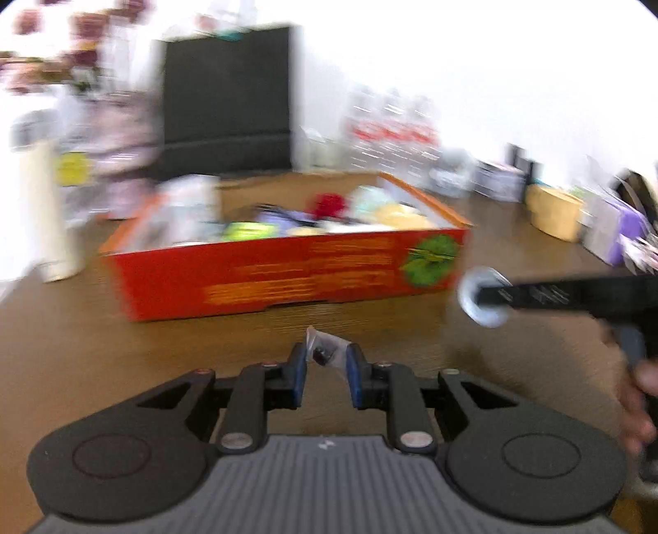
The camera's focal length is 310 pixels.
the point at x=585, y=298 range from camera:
13.4 cm
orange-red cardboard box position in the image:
x=288, y=279
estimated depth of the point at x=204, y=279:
23.0 cm
